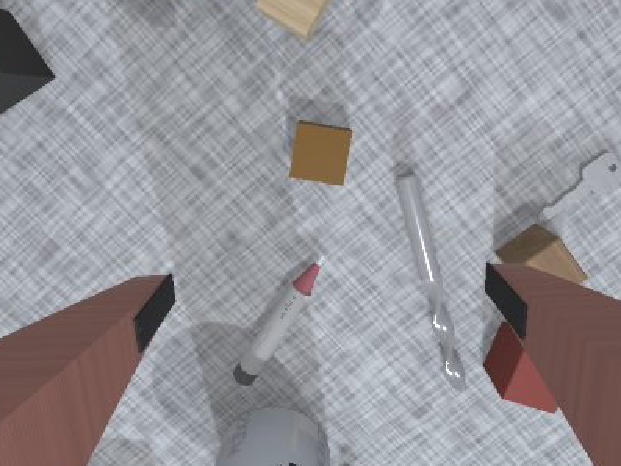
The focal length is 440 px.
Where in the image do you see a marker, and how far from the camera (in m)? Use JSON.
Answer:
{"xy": [276, 326], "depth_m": 0.244}

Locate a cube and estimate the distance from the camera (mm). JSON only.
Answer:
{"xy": [542, 254], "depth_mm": 211}

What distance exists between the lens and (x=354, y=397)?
0.890ft

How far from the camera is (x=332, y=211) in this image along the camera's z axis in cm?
23.7

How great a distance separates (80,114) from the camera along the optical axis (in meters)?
0.227

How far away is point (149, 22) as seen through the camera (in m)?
0.212

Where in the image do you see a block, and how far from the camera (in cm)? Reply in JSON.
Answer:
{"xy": [321, 152], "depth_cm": 20.6}

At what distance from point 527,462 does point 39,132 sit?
0.341 m

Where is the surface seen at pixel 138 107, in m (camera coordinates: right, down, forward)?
(-0.089, -0.066, 0.225)

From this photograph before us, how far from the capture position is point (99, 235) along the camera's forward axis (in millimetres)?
247

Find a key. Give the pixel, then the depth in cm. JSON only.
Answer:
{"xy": [590, 182], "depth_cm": 22.2}

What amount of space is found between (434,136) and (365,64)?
52 millimetres

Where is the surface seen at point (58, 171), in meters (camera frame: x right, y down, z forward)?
(-0.134, -0.034, 0.237)

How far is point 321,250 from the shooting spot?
244mm

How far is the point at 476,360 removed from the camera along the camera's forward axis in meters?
0.260

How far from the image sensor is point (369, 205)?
0.771 ft
